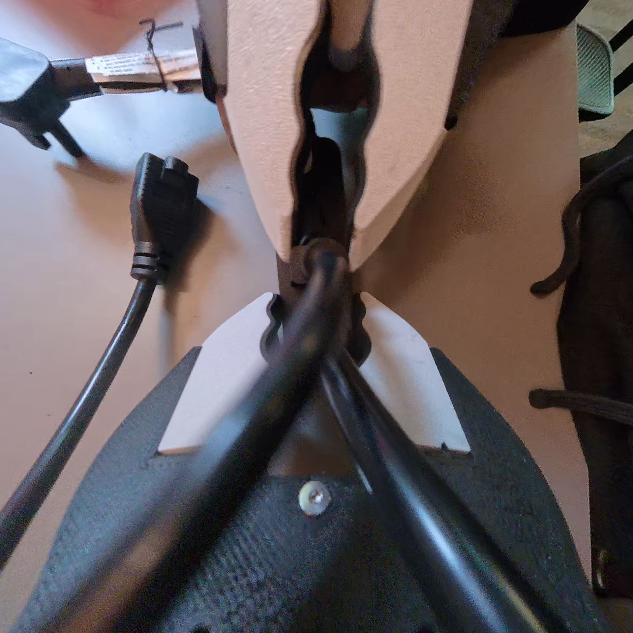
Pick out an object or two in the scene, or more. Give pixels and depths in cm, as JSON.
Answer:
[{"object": "black pronged plug", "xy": [24, 89], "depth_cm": 11.7}, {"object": "table", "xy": [68, 308], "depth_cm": 14.9}, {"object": "loose connector", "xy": [164, 209], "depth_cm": 13.9}, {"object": "white tag", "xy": [137, 63], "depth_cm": 13.1}, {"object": "dark bag", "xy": [603, 308], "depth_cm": 16.2}]

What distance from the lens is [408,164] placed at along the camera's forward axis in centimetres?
8.7

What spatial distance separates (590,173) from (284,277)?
0.26 meters

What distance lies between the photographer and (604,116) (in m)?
0.28

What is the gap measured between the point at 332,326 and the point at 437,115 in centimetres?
7.3

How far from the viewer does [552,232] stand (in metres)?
0.19

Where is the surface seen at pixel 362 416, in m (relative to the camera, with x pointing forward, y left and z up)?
(0.070, -0.012, -0.026)

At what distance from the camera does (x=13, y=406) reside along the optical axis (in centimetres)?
14.0

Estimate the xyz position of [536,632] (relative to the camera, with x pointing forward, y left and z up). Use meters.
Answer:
(0.036, -0.030, -0.043)

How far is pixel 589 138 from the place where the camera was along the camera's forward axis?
3.890 ft

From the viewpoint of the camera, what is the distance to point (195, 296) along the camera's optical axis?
15.8 centimetres

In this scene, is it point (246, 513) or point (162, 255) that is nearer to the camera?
point (246, 513)

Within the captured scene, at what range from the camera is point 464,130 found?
0.629ft

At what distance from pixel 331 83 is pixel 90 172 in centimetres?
14.8

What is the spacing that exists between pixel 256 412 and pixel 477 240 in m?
0.19

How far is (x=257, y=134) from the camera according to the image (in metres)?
0.09

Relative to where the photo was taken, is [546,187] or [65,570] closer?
[65,570]

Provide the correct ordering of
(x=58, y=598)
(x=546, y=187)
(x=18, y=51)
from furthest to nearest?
(x=546, y=187), (x=18, y=51), (x=58, y=598)
